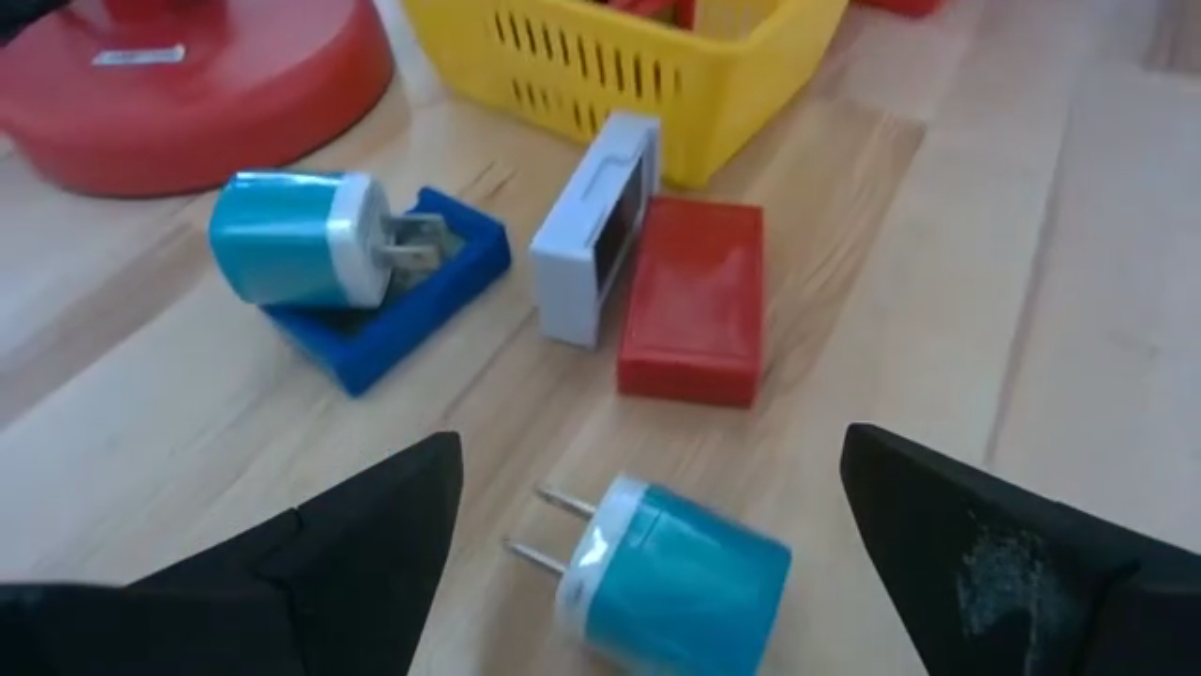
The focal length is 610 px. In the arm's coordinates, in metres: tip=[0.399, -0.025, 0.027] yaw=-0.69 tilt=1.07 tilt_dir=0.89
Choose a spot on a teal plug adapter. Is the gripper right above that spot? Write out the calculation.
Teal plug adapter: at (678, 560)
Where the gripper would land: (659, 468)
Offset right in the picture ≈ 0.002 m
Offset up in the picture ≈ -0.018 m
Picture right, in the arm's axes = (cos(yaw), sin(yaw)) = (cos(-0.69), sin(-0.69)) = (0.771, -0.637)
Picture up, in the arm's axes = (-sin(yaw), cos(yaw)) = (0.637, 0.771)
Move = offset right × picture right + offset up × picture up = 0.002 × (0.771, -0.637) + (-0.018) × (0.637, 0.771) = (-0.010, -0.015) m
Goal = tip + move = (0.399, -0.025) + (-0.010, -0.015) = (0.389, -0.040) m
Length of the move = √((-0.010)² + (-0.015)²) = 0.018 m
Lined up (within 0.02 m)? 0.018 < 0.02, so yes
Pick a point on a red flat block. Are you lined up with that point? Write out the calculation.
Red flat block: at (695, 299)
Where the gripper would land: (659, 468)
Offset right in the picture ≈ 0.013 m
Offset up in the picture ≈ 0.053 m
Picture right, in the arm's axes = (cos(yaw), sin(yaw)) = (cos(-0.69), sin(-0.69)) = (0.771, -0.637)
Picture up, in the arm's axes = (-sin(yaw), cos(yaw)) = (0.637, 0.771)
Move = offset right × picture right + offset up × picture up = 0.013 × (0.771, -0.637) + 0.053 × (0.637, 0.771) = (0.044, 0.033) m
Goal = tip + move = (0.399, -0.025) + (0.044, 0.033) = (0.443, 0.008) m
Length of the move = √(0.044² + 0.033²) = 0.055 m
Lined up (within 0.02 m)? 0.055 ≥ 0.02, so no
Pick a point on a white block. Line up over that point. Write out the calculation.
White block: at (599, 230)
Where the gripper would land: (659, 468)
Offset right in the picture ≈ -0.012 m
Offset up in the picture ≈ 0.063 m
Picture right, in the arm's axes = (cos(yaw), sin(yaw)) = (cos(-0.69), sin(-0.69)) = (0.771, -0.637)
Picture up, in the arm's axes = (-sin(yaw), cos(yaw)) = (0.637, 0.771)
Move = offset right × picture right + offset up × picture up = -0.012 × (0.771, -0.637) + 0.063 × (0.637, 0.771) = (0.031, 0.056) m
Goal = tip + move = (0.399, -0.025) + (0.031, 0.056) = (0.430, 0.031) m
Length of the move = √(0.031² + 0.056²) = 0.064 m
Lined up before the move (within 0.02 m)? 0.064 ≥ 0.02, so no
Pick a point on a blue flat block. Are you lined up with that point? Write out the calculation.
Blue flat block: at (406, 299)
Where the gripper would land: (659, 468)
Offset right in the picture ≈ -0.063 m
Offset up in the picture ≈ 0.057 m
Picture right, in the arm's axes = (cos(yaw), sin(yaw)) = (cos(-0.69), sin(-0.69)) = (0.771, -0.637)
Picture up, in the arm's axes = (-sin(yaw), cos(yaw)) = (0.637, 0.771)
Move = offset right × picture right + offset up × picture up = -0.063 × (0.771, -0.637) + 0.057 × (0.637, 0.771) = (-0.012, 0.084) m
Goal = tip + move = (0.399, -0.025) + (-0.012, 0.084) = (0.387, 0.059) m
Length of the move = √((-0.012)² + 0.084²) = 0.085 m
Lined up (within 0.02 m)? 0.085 ≥ 0.02, so no
